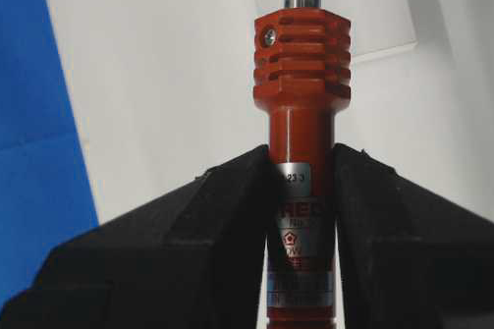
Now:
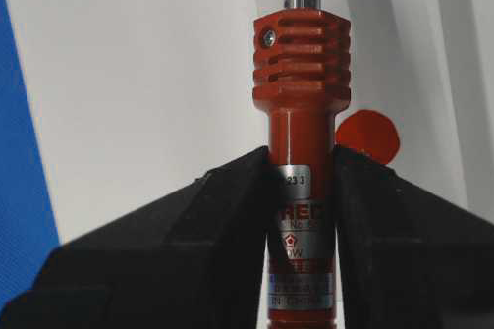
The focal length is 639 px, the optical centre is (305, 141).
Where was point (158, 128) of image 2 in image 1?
out of view
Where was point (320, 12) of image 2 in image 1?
moved
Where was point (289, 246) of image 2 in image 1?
moved
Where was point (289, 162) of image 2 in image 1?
moved
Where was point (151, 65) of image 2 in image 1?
out of view
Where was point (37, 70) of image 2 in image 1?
out of view
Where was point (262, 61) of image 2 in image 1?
on the gripper
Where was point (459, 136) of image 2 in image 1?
out of view
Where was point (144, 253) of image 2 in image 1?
on the gripper
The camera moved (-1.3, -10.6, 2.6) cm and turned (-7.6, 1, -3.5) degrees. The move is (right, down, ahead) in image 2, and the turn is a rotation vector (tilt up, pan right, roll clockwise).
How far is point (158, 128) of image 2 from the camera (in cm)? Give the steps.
Match in image 1: out of view, so can't triangulate
Depth ≈ 22.0 cm
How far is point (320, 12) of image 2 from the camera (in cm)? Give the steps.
Match in image 1: it moved, so can't triangulate
Depth ≈ 15.3 cm
